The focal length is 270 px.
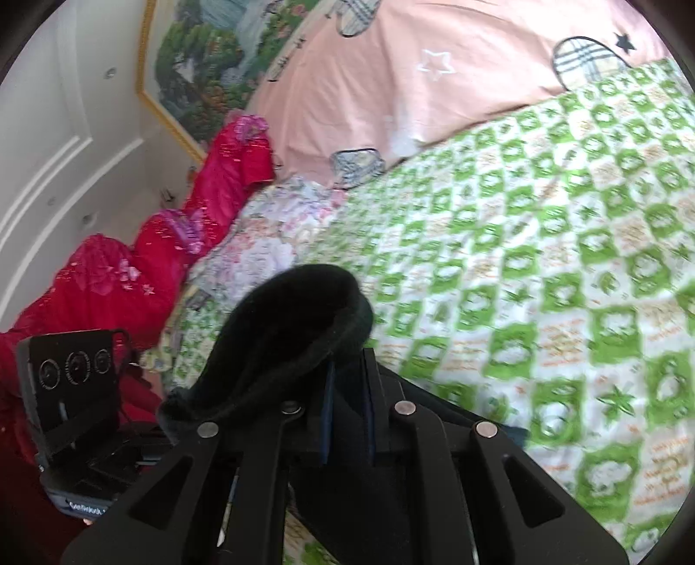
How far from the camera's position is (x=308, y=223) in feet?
2.090

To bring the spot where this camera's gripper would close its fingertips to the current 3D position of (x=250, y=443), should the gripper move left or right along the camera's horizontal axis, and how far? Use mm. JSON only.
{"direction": "left", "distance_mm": 26}

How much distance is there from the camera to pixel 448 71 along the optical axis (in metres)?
0.295

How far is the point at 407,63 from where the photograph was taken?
0.317 metres

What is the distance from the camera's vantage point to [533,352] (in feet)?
0.472

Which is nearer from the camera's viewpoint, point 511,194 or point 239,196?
point 511,194

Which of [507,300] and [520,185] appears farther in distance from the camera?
[520,185]

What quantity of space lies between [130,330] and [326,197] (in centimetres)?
58.5

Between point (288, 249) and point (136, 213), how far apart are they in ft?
8.370

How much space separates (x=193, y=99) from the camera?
93.2cm

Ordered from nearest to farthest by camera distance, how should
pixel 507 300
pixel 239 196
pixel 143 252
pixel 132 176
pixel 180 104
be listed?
pixel 507 300, pixel 143 252, pixel 239 196, pixel 180 104, pixel 132 176

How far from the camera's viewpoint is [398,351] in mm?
247

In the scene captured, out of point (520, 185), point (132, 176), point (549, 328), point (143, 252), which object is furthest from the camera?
point (132, 176)

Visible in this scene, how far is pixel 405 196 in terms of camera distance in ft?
1.382

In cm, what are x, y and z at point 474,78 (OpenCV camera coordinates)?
(20.1, -32.3, 28.1)

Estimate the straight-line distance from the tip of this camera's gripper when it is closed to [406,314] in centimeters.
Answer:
15.8

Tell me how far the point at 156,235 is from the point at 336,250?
0.454m

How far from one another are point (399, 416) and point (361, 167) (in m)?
0.577

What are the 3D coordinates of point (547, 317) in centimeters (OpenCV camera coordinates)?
(14.6, 2.2, 15.1)

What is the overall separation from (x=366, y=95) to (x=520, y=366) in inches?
19.81

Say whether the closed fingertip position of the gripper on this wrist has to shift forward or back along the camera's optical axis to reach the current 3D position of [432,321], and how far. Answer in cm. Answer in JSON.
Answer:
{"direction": "forward", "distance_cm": 11.2}

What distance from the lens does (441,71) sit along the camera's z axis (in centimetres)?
30.1

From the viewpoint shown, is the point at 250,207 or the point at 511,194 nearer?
the point at 511,194

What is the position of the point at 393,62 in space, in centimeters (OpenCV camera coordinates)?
(8.1, -37.7, 32.5)

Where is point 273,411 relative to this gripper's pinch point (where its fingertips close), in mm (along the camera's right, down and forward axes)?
(-23, 2, -55)

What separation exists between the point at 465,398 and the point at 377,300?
7.11 inches

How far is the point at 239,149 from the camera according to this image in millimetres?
632
